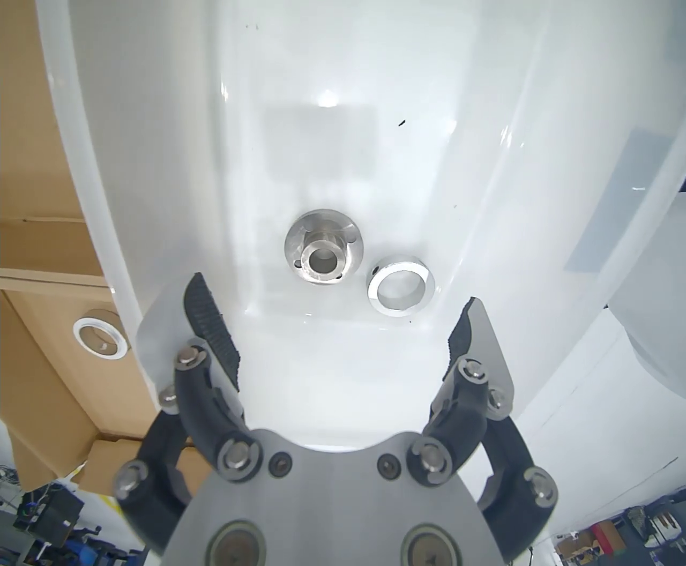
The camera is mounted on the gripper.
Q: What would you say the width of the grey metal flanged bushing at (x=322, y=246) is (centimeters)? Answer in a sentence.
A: To fit around the grey metal flanged bushing at (x=322, y=246), the fingers should spread 5.5 centimeters.
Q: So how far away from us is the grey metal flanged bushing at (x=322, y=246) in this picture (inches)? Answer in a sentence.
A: The camera sees the grey metal flanged bushing at (x=322, y=246) at a depth of 6.4 inches.
